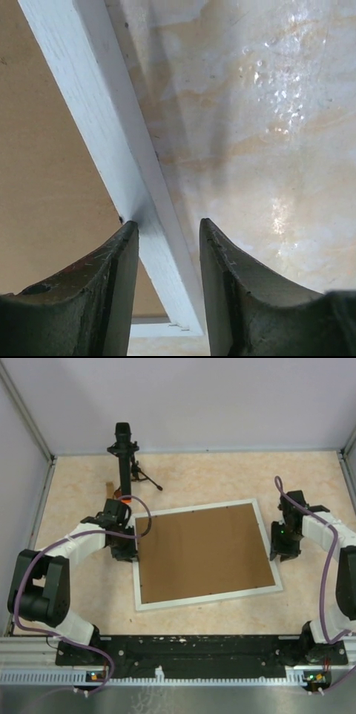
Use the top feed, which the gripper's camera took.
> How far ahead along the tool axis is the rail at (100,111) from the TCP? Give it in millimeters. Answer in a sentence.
That'd be 15 mm.
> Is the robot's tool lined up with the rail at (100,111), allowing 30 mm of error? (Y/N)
N.
